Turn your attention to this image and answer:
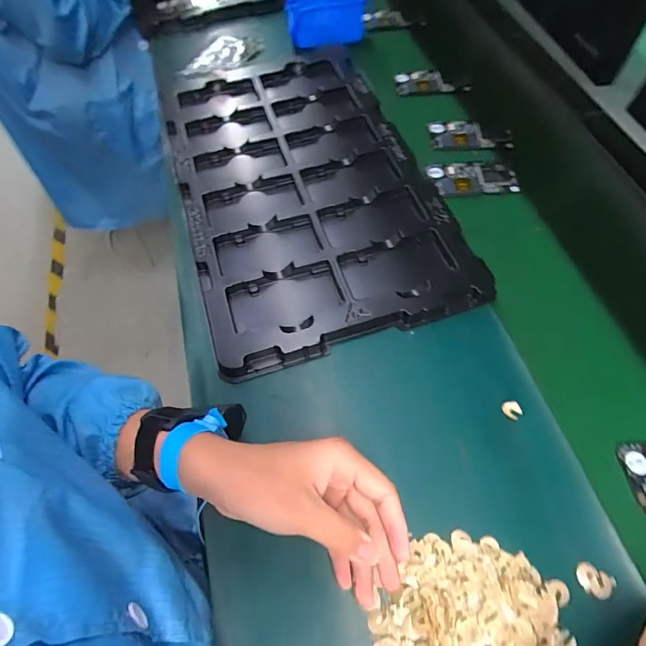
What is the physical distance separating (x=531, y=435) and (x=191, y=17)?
0.93 m

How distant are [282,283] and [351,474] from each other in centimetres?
28.6

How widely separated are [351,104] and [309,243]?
1.044 feet

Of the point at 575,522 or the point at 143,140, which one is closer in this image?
the point at 575,522

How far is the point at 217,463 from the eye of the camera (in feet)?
1.03

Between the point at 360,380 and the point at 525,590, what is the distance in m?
0.24

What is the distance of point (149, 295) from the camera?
1.39 m

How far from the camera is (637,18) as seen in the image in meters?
0.70

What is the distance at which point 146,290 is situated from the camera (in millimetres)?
1400

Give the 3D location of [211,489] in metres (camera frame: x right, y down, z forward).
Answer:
(-0.079, 0.119, 0.313)

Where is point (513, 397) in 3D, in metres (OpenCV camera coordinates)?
(0.197, 0.077, 0.452)

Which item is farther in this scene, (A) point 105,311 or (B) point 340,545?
(A) point 105,311

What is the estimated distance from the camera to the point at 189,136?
0.70 meters

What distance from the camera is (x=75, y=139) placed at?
3.314 ft

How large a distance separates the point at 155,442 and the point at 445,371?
11.87 inches

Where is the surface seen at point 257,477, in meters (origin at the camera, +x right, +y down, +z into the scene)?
(-0.045, 0.106, 0.301)

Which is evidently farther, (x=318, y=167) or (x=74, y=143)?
(x=74, y=143)

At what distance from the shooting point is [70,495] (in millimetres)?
279

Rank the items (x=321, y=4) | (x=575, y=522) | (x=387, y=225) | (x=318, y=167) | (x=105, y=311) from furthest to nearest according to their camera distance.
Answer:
(x=105, y=311) > (x=321, y=4) > (x=318, y=167) > (x=387, y=225) > (x=575, y=522)

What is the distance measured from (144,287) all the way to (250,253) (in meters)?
0.97

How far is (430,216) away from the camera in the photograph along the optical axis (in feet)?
1.88

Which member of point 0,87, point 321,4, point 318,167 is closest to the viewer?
point 318,167

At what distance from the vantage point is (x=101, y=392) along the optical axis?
37.5 cm
